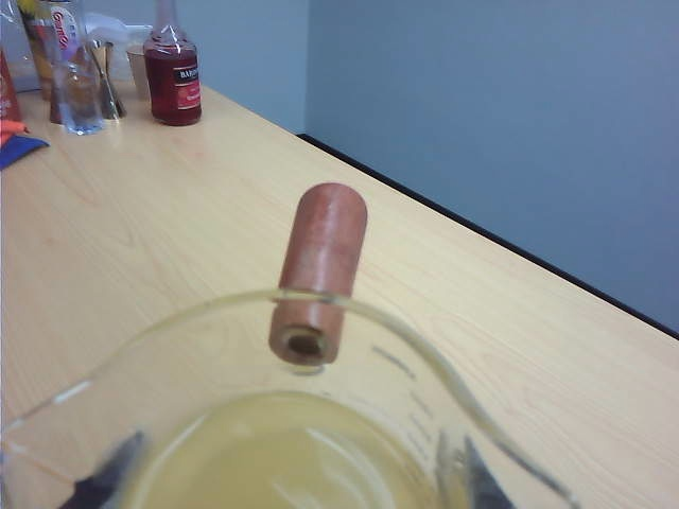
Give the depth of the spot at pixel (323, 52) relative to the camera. It's about 230.6 centimetres away.
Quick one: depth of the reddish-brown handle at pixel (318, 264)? Estimated at 9.9 centimetres.
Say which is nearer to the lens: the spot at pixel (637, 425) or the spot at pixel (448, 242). It looks like the spot at pixel (637, 425) is nearer.
